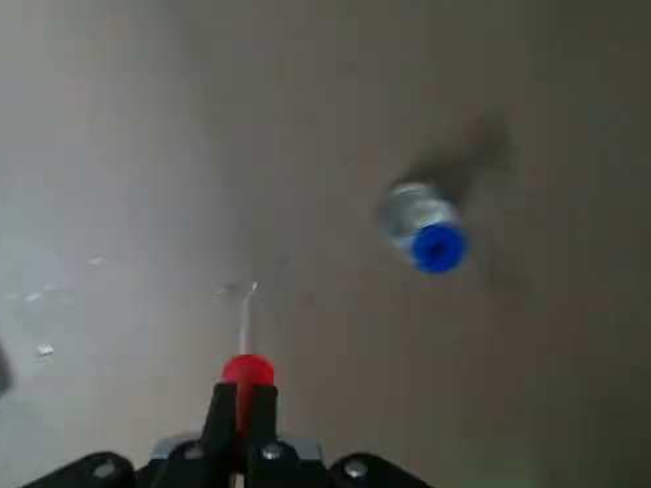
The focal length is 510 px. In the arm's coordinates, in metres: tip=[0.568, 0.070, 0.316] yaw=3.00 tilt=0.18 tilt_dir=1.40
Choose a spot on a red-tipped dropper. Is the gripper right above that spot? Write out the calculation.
Red-tipped dropper: at (246, 368)
Going straight down, the gripper lands at: (268, 190)
Error right in the picture: about 0.000 m
Error up in the picture: about 0.008 m (as if seen from straight overhead; perspective puts the point's pixel below the landing spot)
Picture right, in the arm's axes = (cos(yaw), sin(yaw)) = (cos(3.00), sin(3.00)) = (-0.990, 0.141)
Picture up, in the arm's axes = (-sin(yaw), cos(yaw)) = (-0.141, -0.990)
Move = error right * picture right + error up * picture up = 0.000 * (-0.990, 0.141) + 0.008 * (-0.141, -0.990) = (-0.001, -0.008) m
New position = tip + move = (0.568, 0.070) + (-0.001, -0.008) = (0.567, 0.062) m
Length of the move = sqrt((-0.001)^2 + (-0.008)^2) = 0.008 m
Lined up (within 0.02 m)? 0.008 < 0.02, so yes
